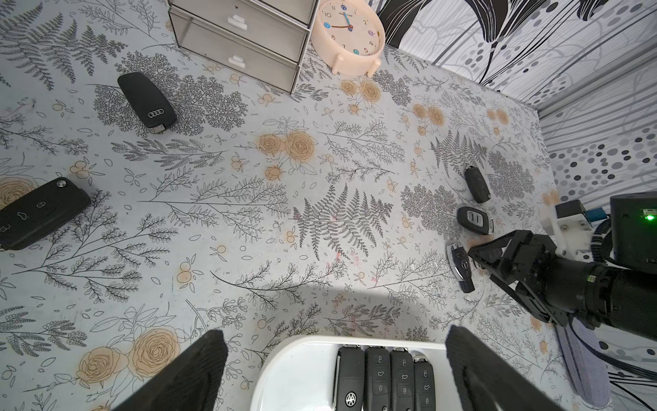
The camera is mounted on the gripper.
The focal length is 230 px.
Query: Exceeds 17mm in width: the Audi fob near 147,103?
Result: Yes.
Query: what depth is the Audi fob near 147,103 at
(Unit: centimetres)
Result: The camera is 24.9cm from the Audi fob near 147,103.
